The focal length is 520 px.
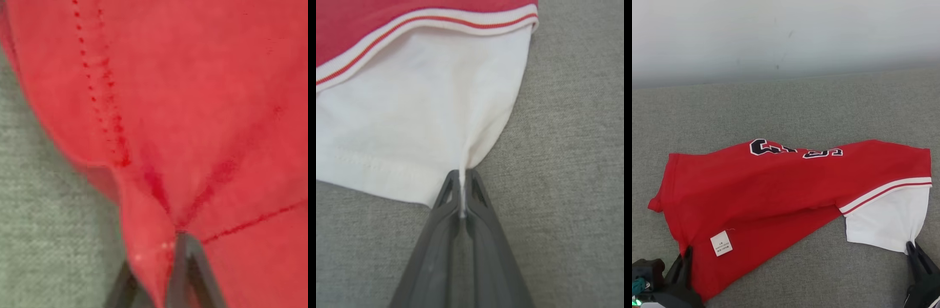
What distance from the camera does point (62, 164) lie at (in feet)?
0.38

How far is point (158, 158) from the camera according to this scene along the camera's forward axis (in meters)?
0.11

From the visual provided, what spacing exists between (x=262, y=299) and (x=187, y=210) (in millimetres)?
24

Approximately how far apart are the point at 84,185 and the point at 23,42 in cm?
3.3

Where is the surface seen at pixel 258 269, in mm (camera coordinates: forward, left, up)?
(105, -22, -24)

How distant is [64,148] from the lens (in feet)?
0.36

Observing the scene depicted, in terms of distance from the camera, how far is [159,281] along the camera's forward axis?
91mm

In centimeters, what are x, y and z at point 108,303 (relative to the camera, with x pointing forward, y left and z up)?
(8.7, 0.8, -2.6)

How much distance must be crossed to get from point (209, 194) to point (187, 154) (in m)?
0.01

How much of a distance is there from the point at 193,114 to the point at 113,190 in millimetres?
24

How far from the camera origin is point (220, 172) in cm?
11.2

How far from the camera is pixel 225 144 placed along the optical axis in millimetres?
113

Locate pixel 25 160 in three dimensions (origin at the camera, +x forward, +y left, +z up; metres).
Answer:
(0.114, 0.028, -0.002)

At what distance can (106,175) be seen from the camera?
0.11 meters

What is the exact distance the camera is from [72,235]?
0.10 meters

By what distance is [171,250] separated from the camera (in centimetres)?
9.8

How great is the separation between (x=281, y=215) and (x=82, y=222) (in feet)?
0.14

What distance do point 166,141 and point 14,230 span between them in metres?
0.04
